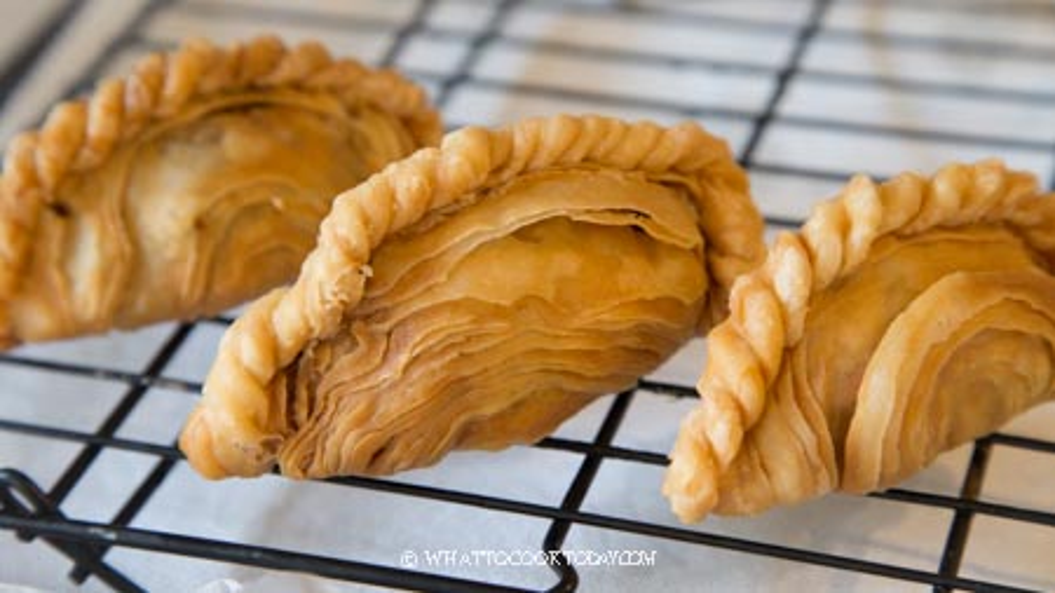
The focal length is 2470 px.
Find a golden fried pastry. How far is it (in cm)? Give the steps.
Pixel: (481, 296)
Edge pixels: (181, 441), (739, 174)
Span in the image = √((739 − 181)² + (441 − 174)²) = 619 px
Actual span ≈ 9.5 cm
Distance = focal length × actual span ÷ span in the image = 2470 × 9.5 ÷ 619 = 37.9 cm
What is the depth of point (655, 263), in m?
0.393
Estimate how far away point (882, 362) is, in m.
0.366
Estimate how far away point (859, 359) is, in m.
0.372
